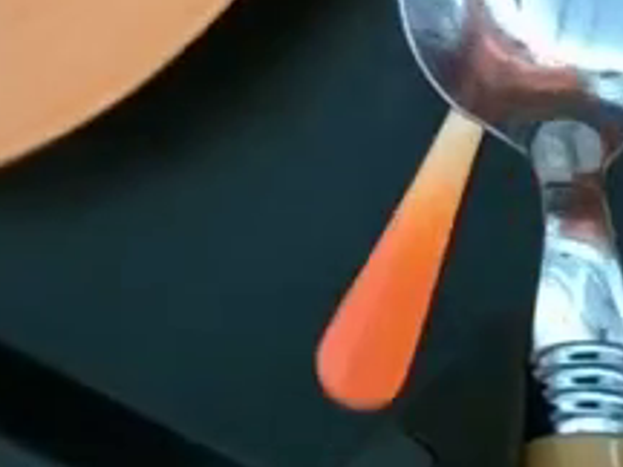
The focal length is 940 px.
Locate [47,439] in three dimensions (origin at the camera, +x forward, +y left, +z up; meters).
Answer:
(0.220, 0.056, -0.045)

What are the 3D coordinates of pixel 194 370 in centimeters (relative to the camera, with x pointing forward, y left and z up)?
(22.7, 2.6, -3.2)

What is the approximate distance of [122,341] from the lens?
0.231 m

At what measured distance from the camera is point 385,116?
0.214m

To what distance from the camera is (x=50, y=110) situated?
197mm

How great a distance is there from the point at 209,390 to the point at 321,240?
0.144ft

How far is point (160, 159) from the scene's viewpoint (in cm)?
22.7

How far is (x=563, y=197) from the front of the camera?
0.098 metres

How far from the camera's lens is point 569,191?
0.324ft

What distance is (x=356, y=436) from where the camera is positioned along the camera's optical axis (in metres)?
0.219

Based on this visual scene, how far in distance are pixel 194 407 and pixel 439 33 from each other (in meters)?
0.140

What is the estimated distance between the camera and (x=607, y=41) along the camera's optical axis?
0.350 ft

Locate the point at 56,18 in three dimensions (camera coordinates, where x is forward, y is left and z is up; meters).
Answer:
(0.212, 0.054, 0.047)

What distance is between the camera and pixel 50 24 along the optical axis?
0.695 ft

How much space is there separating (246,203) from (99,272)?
0.128 ft
